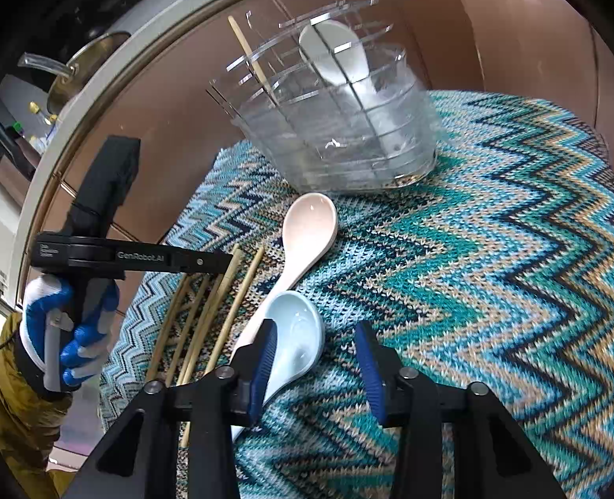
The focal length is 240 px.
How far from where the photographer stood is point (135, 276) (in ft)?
1.669

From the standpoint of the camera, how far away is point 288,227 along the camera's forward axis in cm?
18.8

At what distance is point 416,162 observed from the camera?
0.487ft

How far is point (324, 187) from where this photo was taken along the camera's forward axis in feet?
0.655

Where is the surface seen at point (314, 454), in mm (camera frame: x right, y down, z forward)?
(3, 112, 98)

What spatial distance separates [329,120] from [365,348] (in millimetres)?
129

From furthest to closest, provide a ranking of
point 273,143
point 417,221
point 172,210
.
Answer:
1. point 172,210
2. point 273,143
3. point 417,221

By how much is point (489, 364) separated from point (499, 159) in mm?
153

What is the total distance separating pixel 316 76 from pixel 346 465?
8.31 inches

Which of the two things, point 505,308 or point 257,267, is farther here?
point 257,267

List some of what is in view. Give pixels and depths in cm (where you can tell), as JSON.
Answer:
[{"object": "cloth-covered table", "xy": [507, 271], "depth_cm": 10.1}, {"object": "wok", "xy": [84, 62]}, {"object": "pale blue spoon", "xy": [297, 335], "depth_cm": 13.1}, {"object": "clear holder", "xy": [341, 125]}, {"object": "white spoon", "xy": [337, 54], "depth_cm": 9.9}]

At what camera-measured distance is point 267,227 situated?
8.98 inches

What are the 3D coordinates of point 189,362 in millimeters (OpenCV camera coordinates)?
(-104, 97, 179)

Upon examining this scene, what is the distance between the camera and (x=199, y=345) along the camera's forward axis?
0.185m

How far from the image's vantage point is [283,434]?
114 millimetres

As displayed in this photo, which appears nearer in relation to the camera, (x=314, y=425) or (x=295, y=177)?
(x=314, y=425)

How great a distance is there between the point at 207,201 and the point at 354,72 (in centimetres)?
30.8

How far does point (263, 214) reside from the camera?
0.244m
